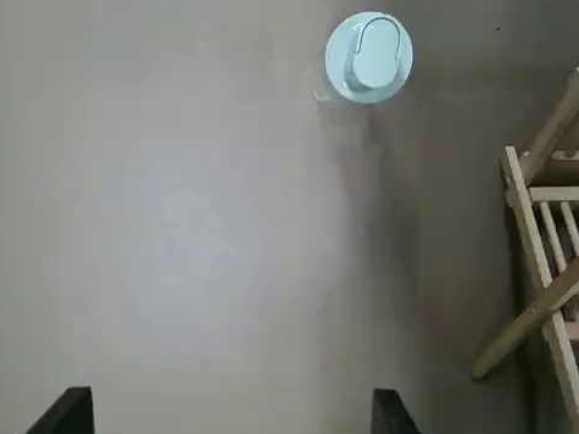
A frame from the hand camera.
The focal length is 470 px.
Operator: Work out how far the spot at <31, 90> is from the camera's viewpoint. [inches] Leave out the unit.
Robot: 21.4
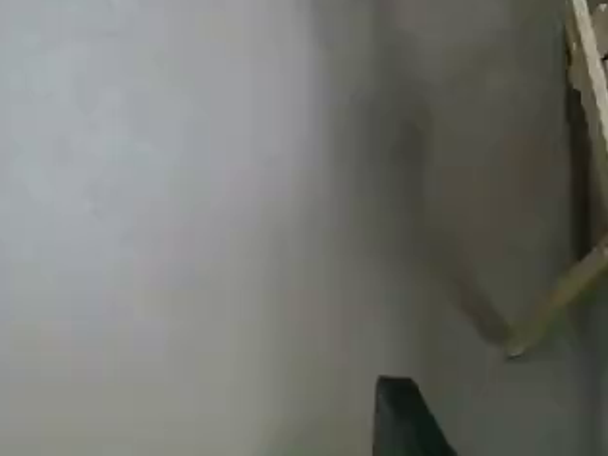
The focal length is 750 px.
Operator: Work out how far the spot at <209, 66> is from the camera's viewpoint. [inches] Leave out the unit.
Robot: 22.2
